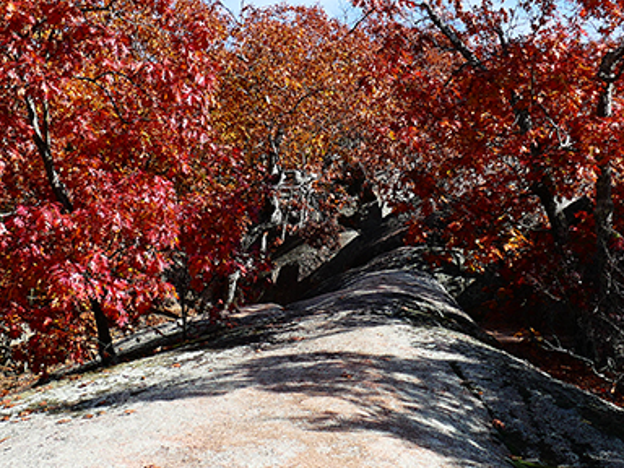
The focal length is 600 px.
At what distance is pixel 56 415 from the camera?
7318 mm

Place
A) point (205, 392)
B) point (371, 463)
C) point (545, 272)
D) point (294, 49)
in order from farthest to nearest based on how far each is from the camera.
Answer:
point (294, 49)
point (545, 272)
point (205, 392)
point (371, 463)

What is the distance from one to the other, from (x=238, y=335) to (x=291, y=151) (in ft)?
32.9

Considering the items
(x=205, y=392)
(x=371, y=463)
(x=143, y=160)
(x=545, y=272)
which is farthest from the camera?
(x=545, y=272)

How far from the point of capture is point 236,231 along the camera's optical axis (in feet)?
33.5

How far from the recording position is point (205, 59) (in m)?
8.29

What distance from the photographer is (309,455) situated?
5257mm

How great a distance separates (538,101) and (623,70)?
4.61 ft

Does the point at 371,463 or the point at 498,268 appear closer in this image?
the point at 371,463

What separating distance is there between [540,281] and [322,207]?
433 inches

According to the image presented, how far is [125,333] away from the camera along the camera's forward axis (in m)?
14.3

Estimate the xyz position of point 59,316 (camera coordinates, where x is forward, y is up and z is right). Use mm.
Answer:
(8793, -1202, -3757)

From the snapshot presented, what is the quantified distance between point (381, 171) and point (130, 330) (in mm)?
14014

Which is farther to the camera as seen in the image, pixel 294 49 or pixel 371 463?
pixel 294 49

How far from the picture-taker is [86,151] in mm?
9036

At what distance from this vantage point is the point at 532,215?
15.4m

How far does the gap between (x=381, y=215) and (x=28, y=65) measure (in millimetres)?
18326

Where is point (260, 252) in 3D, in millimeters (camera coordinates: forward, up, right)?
(16877, -499, -1474)

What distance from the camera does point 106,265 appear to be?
7276mm

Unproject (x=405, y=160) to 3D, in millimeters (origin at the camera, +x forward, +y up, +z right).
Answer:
(21517, 2709, 3345)

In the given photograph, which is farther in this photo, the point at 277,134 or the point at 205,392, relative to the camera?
the point at 277,134

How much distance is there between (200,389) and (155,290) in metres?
1.58

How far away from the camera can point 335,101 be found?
1942cm
